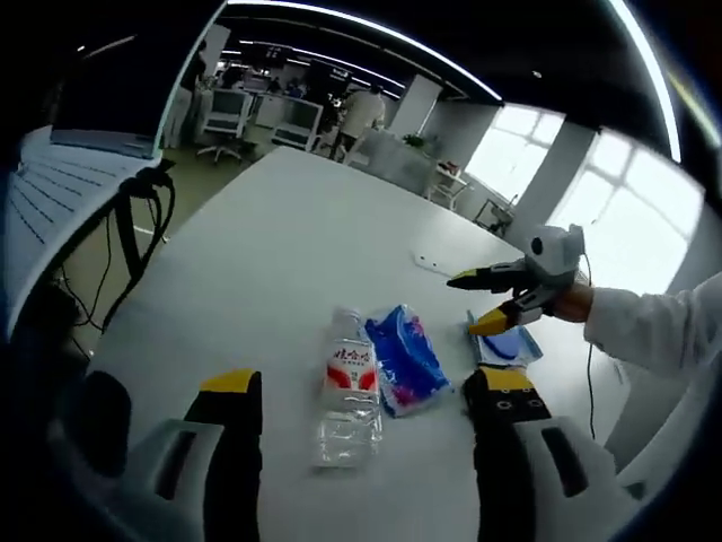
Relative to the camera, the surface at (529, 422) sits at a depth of 2 inches.
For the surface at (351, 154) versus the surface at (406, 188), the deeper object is the surface at (351, 154).
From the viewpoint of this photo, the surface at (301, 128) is 83 inches away.
